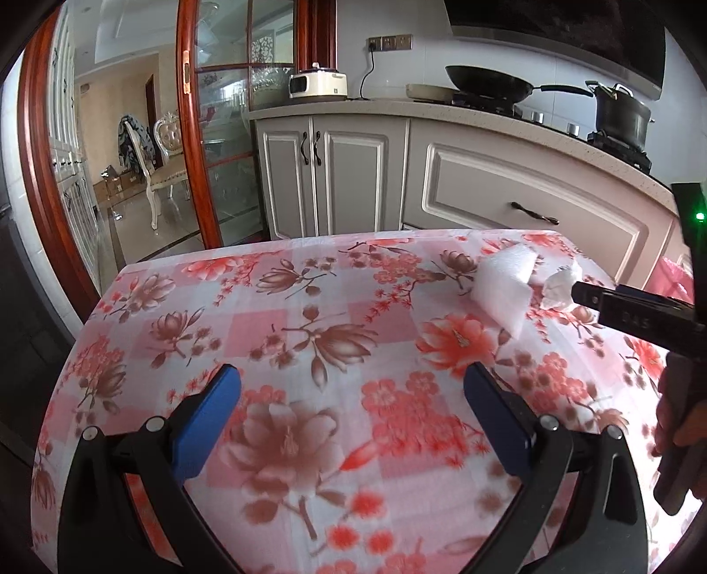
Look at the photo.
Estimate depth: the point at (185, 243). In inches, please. 63 in
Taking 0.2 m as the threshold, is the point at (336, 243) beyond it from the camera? Yes
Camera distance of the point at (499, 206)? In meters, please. 0.58 m
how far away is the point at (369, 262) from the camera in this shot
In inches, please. 13 in
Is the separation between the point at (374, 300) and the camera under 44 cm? Yes
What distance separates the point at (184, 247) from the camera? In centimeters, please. 156 cm
